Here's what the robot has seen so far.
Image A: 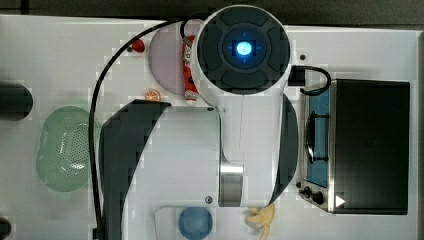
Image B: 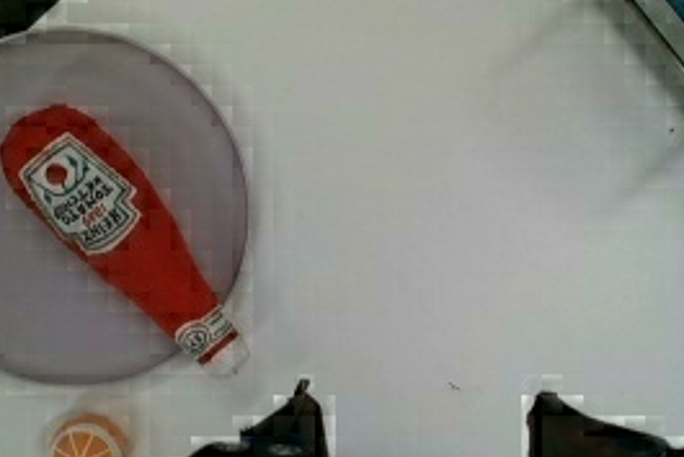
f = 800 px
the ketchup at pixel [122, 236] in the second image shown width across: 0.058 m.
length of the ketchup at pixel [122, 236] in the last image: 0.211 m.
